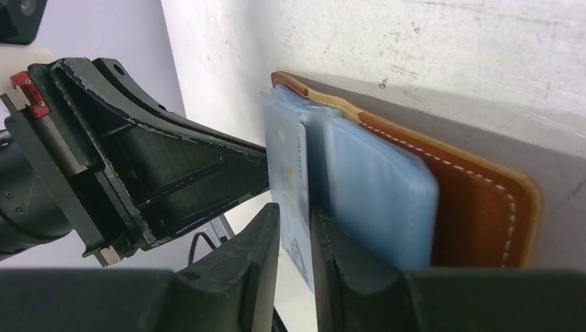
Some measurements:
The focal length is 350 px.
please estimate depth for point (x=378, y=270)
Around 7.6 cm.
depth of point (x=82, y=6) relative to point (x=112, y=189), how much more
Around 32.1 cm.
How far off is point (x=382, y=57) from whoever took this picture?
Around 11.4 cm.
